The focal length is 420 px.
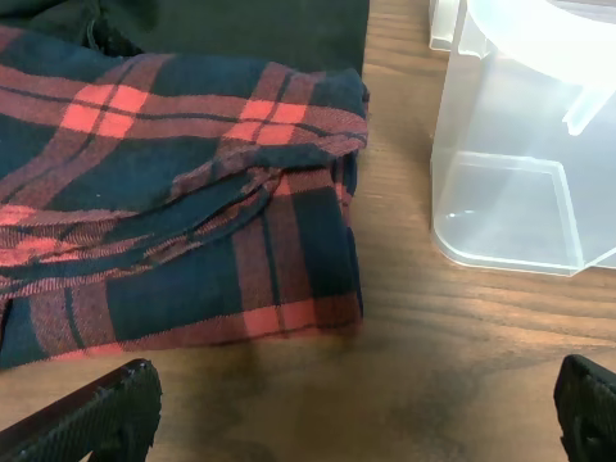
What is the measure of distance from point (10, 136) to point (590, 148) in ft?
0.780

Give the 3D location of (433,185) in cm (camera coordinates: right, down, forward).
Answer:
(7.0, -2.5, 22.6)

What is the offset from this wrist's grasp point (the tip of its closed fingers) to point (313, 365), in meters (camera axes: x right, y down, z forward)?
(-0.006, 0.024, 0.087)

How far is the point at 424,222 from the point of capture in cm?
21.7

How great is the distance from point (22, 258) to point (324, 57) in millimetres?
206

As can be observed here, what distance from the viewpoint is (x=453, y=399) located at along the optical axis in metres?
0.172

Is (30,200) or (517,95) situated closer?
(517,95)

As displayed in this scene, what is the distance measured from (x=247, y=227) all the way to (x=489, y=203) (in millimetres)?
100

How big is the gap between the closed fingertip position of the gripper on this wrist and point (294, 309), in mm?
80

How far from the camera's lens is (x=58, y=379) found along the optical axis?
0.181 metres

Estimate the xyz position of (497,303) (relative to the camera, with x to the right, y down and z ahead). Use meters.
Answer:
(0.092, 0.035, 0.193)

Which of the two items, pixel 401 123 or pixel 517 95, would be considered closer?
pixel 517 95

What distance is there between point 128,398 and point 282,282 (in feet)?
0.305

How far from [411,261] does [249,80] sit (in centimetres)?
11.9

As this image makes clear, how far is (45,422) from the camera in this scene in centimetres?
6.9

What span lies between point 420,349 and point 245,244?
9.0 centimetres

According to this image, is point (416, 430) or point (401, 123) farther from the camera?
point (401, 123)

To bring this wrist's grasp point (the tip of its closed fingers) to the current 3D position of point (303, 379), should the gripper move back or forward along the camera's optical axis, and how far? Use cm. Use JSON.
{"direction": "forward", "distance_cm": 8.4}

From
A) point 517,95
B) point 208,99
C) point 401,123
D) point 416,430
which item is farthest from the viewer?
point 401,123

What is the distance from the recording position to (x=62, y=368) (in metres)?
0.183

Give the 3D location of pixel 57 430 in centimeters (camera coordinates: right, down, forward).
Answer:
(-3.9, 3.1, 6.8)

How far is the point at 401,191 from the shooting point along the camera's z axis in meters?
0.227

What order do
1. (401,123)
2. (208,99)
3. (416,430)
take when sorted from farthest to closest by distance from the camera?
(401,123) > (208,99) > (416,430)

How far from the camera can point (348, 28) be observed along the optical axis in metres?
0.295

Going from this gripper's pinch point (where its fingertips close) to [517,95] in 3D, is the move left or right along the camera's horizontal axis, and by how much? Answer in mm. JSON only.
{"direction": "right", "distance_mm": 47}

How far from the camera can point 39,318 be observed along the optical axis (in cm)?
17.4

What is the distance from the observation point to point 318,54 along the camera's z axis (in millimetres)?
280
